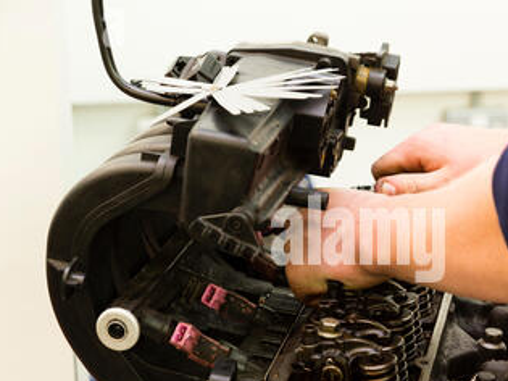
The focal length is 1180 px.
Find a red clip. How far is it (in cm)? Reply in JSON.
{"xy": [197, 344], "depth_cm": 110.0}
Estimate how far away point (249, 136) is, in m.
0.968
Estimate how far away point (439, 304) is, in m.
1.248
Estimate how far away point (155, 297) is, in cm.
112.2
